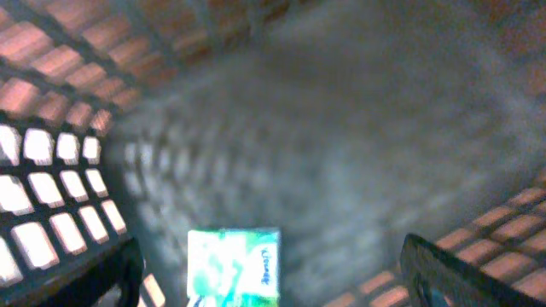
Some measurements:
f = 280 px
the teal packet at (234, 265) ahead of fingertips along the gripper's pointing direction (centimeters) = 8
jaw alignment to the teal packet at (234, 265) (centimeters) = left by 3, down by 10
